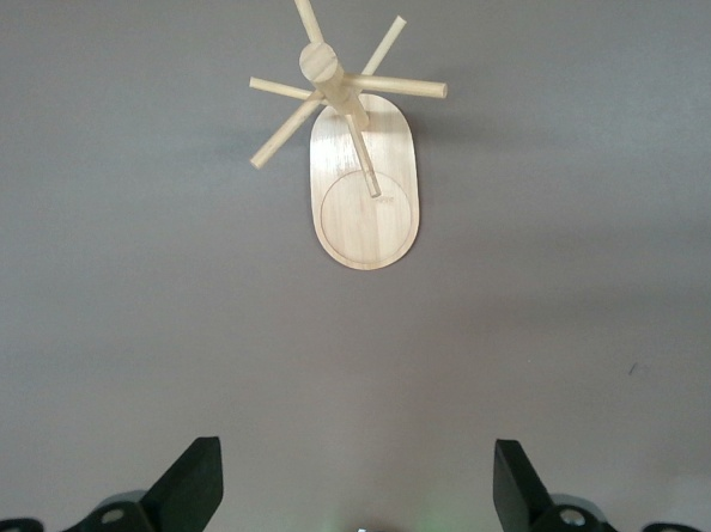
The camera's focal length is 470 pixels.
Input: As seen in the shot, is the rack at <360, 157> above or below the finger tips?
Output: above
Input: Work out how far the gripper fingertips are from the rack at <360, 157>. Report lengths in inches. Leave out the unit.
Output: 12.7
